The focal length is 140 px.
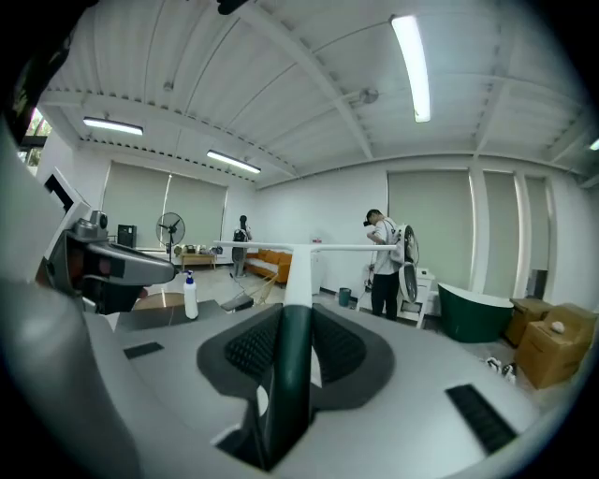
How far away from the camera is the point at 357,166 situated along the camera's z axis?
2.592 metres

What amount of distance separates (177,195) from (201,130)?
90.65 inches

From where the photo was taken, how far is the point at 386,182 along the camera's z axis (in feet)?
7.410

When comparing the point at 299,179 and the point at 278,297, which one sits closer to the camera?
the point at 278,297

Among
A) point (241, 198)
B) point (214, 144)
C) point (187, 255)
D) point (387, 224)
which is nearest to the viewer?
point (387, 224)

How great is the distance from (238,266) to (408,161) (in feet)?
13.613

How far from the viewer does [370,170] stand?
244.2cm

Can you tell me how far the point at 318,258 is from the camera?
273.2cm

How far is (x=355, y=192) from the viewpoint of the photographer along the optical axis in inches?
103.41

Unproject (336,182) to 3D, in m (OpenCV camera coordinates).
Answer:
(0.775, -1.157, 2.881)

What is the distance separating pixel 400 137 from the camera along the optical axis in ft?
5.539

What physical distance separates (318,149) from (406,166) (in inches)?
65.41

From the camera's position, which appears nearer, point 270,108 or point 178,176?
point 270,108

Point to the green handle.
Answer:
(292, 347)

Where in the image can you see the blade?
[309, 248]

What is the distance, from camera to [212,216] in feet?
12.418

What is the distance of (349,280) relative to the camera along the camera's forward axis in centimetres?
254.5

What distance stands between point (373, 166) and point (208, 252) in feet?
14.572

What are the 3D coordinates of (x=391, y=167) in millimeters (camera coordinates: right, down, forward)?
(1680, -1266, 2186)
